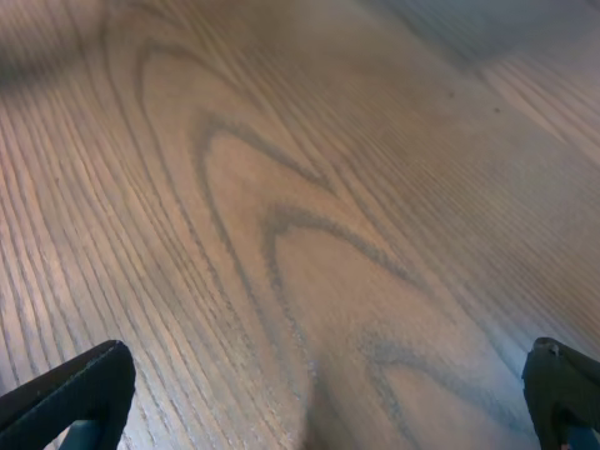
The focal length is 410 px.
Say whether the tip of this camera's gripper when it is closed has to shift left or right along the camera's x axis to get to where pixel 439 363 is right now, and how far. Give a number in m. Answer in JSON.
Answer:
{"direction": "right", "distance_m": 0.065}

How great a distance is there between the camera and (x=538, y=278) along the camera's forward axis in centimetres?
23.0

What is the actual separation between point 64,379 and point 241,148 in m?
0.22

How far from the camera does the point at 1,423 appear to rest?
0.207ft

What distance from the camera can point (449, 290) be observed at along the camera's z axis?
224mm

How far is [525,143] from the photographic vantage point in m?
0.29

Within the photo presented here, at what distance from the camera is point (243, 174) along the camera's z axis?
0.880 feet

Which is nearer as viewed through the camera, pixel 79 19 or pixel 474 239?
pixel 474 239

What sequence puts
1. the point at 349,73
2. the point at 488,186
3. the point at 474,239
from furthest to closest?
1. the point at 349,73
2. the point at 488,186
3. the point at 474,239

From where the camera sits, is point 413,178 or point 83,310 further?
point 413,178

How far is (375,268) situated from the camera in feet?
0.76

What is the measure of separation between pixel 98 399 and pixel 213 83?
0.28 m

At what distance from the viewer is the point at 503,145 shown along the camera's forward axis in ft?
0.96

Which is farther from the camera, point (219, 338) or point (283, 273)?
point (283, 273)

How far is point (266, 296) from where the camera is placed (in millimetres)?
220

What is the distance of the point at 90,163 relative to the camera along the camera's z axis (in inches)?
10.62

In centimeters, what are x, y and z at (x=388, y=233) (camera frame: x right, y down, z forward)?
(5.4, 0.5, 24.5)

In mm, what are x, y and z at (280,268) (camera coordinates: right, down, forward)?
(-11, 24, 230)

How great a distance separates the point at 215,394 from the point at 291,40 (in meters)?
0.30

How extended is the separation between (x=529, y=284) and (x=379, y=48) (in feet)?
0.79

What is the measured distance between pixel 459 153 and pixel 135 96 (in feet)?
0.80

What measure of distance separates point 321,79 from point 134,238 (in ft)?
0.63

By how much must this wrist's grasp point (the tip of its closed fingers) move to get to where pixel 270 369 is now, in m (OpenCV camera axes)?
(-0.019, 0.036, 0.104)

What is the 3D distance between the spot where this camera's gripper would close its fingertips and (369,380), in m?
0.11

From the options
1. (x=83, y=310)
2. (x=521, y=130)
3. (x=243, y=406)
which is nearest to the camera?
(x=243, y=406)

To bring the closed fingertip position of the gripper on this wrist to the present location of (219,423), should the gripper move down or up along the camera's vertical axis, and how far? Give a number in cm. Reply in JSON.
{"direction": "down", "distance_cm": 5.5}

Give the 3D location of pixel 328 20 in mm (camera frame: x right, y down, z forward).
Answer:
(27, -194, 381)
